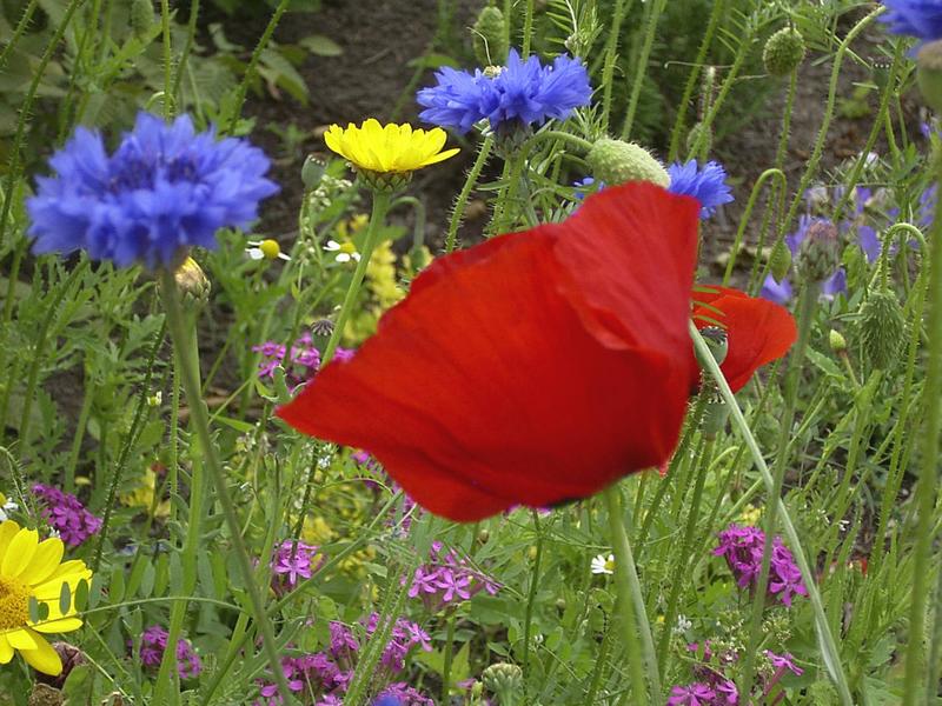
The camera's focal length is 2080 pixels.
the blue cornflower located at (147, 193) measured length	4.3 cm
the poppy seed pod located at (882, 328) measured length	2.0 cm
the seed pod located at (624, 164) measured length	1.8 cm
the yellow flower located at (389, 146) measured length	3.7 cm
the poppy seed pod located at (882, 328) real width	1.1 cm
